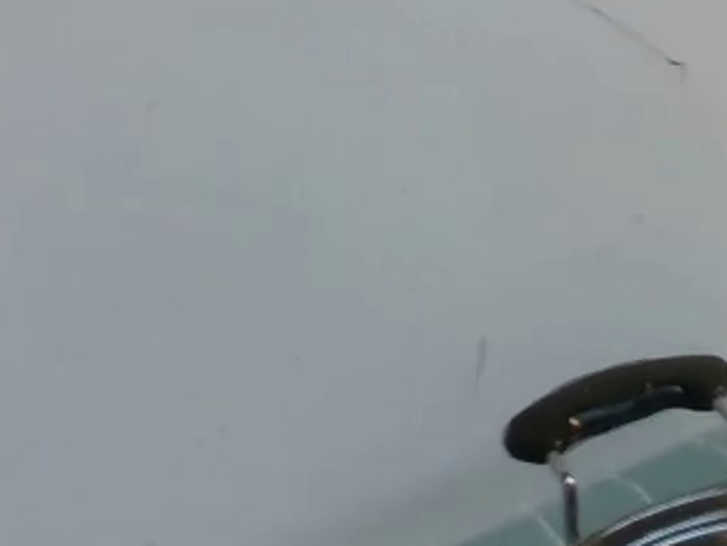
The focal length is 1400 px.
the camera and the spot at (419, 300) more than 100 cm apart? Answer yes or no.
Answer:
No.
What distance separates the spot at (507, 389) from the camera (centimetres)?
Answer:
About 62.5 cm from the camera.
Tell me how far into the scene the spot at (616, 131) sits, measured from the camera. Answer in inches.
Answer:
It's 23.5 in away.
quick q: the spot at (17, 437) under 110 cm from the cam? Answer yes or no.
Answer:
Yes.
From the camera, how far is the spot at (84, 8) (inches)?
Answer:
I'd say 18.3 in.
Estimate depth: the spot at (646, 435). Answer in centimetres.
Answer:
69.3 cm or so.
